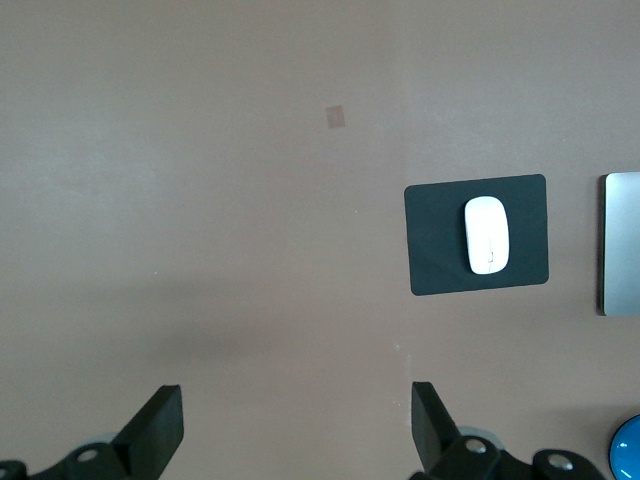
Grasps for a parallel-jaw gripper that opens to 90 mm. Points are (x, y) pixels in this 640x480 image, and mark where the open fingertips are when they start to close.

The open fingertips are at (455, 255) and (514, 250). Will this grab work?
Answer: Yes

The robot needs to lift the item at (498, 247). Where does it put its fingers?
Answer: [[457, 239], [511, 233]]

